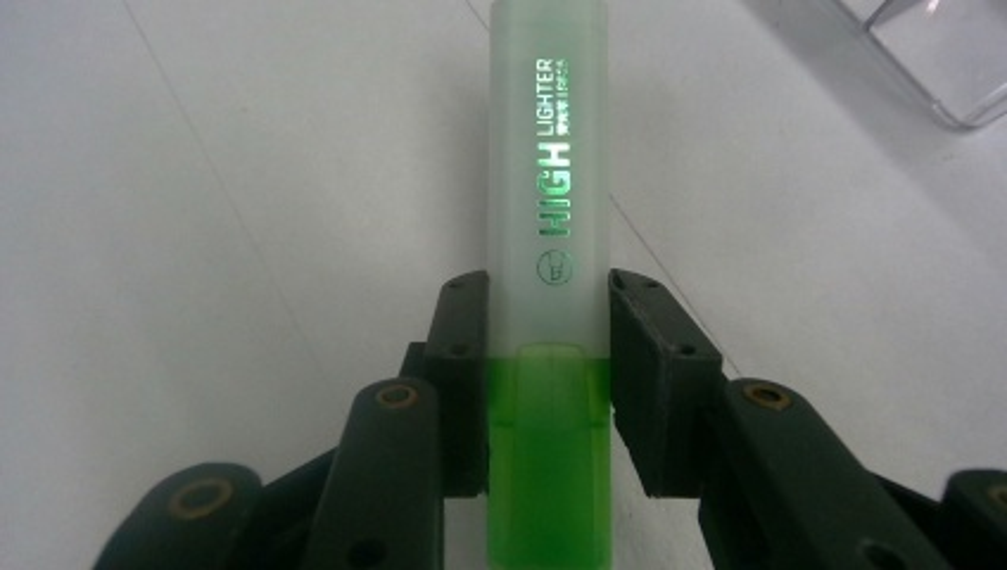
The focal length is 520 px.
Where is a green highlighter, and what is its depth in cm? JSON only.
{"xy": [549, 497], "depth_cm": 8.0}
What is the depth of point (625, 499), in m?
0.127
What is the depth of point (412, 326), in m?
0.139
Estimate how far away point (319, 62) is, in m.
0.158
